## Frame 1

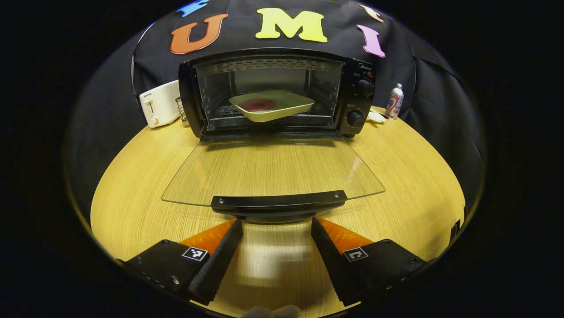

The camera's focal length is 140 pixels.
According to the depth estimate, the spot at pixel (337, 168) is 204 mm from the camera.
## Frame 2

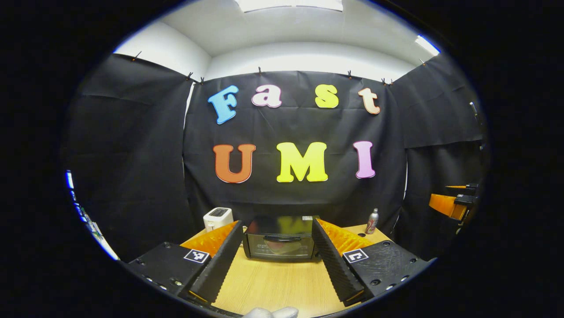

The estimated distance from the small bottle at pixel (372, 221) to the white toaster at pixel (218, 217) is 791 mm.
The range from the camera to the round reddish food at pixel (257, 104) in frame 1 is 237 mm.
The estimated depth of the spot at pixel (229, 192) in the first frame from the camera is 170 mm.
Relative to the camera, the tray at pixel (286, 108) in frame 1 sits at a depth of 214 mm.
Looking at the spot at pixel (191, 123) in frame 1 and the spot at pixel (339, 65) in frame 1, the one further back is the spot at pixel (191, 123) in frame 1.
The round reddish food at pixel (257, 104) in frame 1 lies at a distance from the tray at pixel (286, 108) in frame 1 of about 61 mm.
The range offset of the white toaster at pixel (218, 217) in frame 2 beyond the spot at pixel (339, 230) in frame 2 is 492 mm.
